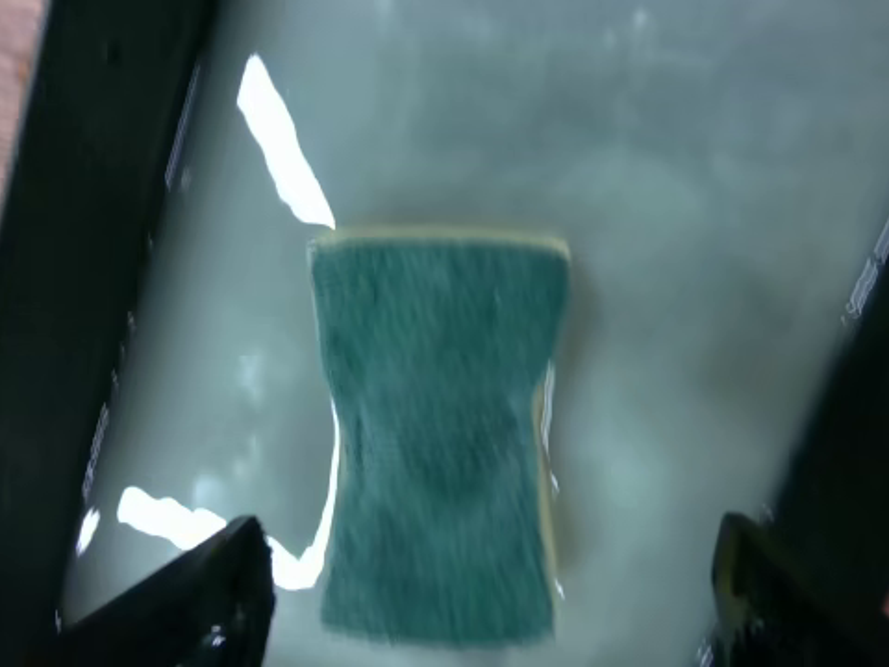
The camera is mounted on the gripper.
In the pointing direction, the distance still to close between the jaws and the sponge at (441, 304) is 43 millimetres.
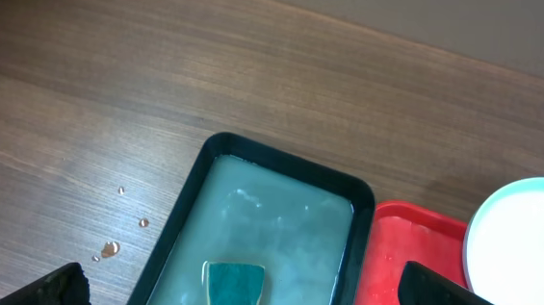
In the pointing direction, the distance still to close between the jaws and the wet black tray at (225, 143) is 260 millimetres.
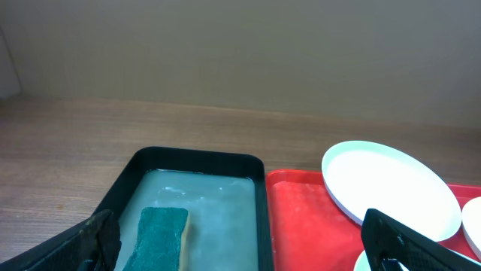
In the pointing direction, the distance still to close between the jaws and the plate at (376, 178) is 261 millimetres.
